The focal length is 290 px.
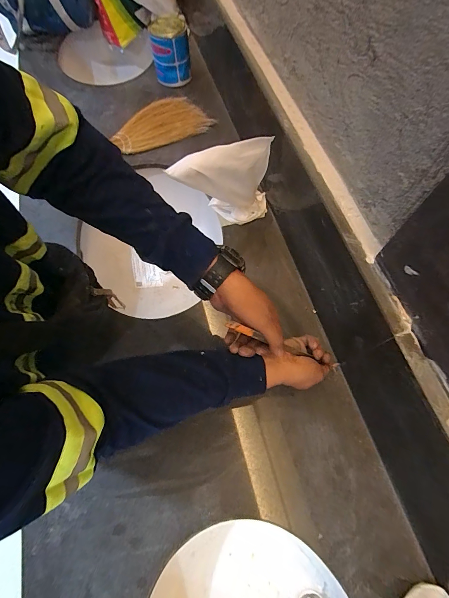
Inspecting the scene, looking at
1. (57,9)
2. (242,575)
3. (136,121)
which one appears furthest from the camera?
(57,9)

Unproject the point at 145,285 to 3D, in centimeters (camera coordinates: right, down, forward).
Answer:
(-21.9, -3.8, 80.2)

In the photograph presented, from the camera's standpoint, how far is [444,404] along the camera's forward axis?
32.5cm

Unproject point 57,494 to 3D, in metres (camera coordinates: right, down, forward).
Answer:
(-0.151, 0.177, 0.263)

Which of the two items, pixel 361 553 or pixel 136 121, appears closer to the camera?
pixel 361 553

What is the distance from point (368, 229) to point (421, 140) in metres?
0.130

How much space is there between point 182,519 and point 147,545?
61 mm

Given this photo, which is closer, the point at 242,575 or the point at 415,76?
the point at 415,76

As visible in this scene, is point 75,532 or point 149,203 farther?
point 75,532

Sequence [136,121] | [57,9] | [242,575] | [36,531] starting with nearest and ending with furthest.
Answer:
[36,531] < [242,575] < [136,121] < [57,9]

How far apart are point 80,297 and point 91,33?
126.4 cm

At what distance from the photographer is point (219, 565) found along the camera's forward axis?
553mm

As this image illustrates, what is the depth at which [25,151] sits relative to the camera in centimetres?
27.3

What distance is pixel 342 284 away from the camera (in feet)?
1.496

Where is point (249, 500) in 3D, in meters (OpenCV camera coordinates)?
(0.040, 0.317, 0.457)

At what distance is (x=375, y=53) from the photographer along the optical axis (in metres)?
0.333

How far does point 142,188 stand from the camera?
34.2 cm

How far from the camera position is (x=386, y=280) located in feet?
1.265

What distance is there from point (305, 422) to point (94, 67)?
138.5 centimetres

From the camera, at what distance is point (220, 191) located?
1.921 ft

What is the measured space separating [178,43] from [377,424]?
1.015 m

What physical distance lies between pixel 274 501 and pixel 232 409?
0.150 metres

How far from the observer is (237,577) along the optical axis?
557 millimetres
